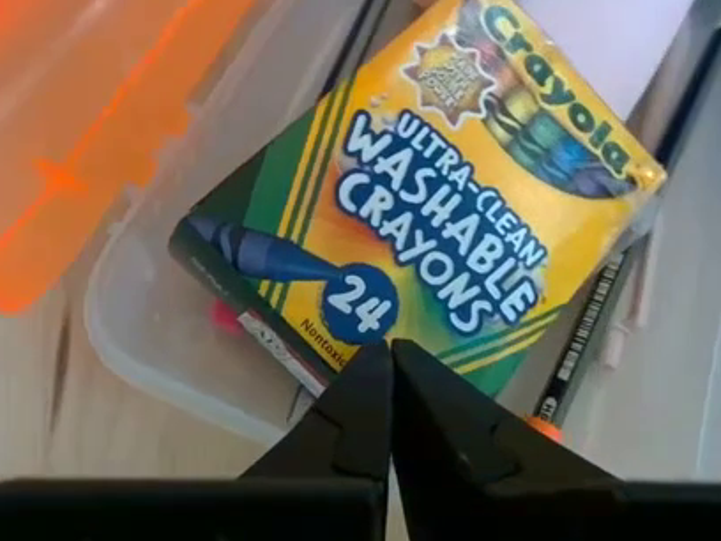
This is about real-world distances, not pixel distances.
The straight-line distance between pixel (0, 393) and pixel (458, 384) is 0.106 meters.
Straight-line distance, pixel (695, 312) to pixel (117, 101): 0.183 meters.
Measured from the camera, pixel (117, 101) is 0.152 meters away.
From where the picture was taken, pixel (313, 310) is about 0.121 meters away.
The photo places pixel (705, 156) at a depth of 0.202 meters.
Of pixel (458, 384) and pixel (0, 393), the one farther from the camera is pixel (0, 393).
